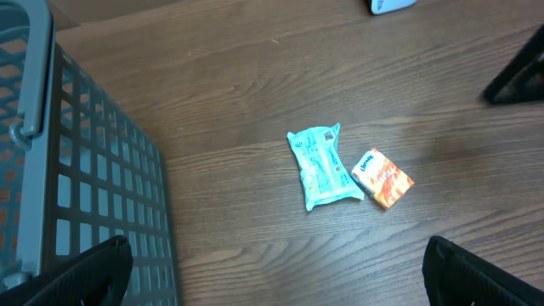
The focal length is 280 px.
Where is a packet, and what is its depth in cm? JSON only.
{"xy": [329, 185], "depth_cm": 39.1}
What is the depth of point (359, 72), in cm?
47.7
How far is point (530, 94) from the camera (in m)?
0.237
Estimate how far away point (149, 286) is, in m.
0.297
